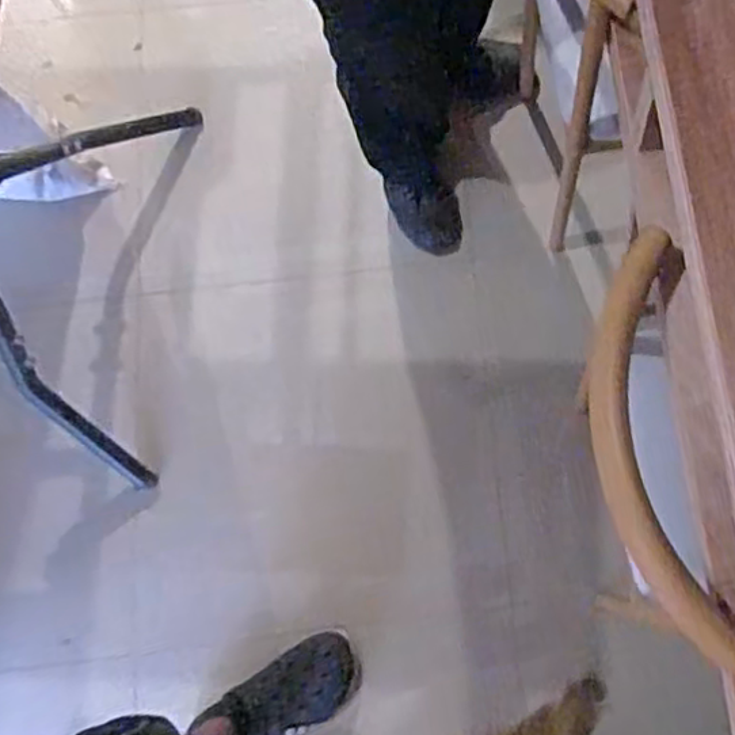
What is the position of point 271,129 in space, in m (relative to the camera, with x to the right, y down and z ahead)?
(-0.167, -0.448, 1.569)

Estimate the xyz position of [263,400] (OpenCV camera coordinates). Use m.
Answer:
(-0.172, 0.056, 1.532)

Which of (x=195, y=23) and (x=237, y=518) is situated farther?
(x=195, y=23)

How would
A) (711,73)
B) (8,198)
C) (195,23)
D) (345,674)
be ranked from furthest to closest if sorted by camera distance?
(195,23), (8,198), (345,674), (711,73)

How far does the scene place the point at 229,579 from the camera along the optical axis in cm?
148.3

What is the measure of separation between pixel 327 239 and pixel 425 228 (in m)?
0.181

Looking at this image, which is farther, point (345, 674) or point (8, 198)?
point (8, 198)

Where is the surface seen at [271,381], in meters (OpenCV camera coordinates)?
(-0.159, 0.022, 1.535)

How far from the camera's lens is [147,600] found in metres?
1.463

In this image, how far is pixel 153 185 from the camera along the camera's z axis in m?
1.604

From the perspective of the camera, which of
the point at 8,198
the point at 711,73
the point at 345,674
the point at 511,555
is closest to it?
the point at 711,73

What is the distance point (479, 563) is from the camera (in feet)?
4.709

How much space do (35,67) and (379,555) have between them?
1.123 meters

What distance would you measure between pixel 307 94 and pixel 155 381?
628 mm

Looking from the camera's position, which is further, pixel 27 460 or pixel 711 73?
pixel 27 460

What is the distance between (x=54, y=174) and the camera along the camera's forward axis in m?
1.566

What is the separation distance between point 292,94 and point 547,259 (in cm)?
62.0

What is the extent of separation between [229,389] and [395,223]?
421mm

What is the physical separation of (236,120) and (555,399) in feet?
2.592

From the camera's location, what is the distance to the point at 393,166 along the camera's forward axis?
1483mm

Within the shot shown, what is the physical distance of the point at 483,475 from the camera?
1474 millimetres

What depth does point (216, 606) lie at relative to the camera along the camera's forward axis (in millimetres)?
1467

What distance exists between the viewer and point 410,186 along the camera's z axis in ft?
4.895
